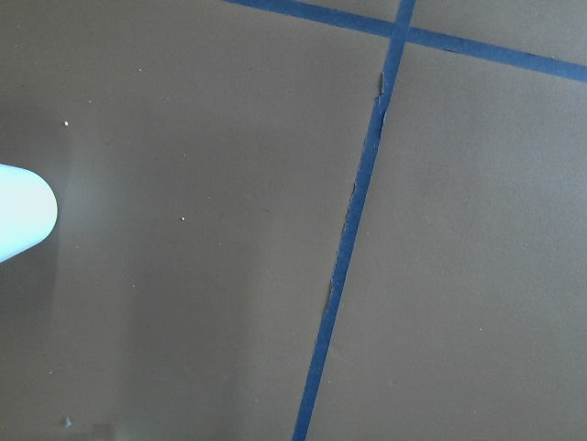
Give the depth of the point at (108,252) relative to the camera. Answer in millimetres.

Roughly 308 mm.

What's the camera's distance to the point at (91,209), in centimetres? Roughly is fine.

Roughly 30 cm.

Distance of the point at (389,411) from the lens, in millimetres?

Roughly 316 mm.

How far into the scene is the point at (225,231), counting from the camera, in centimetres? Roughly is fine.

Roughly 30 cm.

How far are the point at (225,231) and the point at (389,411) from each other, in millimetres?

Roughly 182 mm.

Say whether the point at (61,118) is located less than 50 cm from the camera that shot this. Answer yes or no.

Yes.

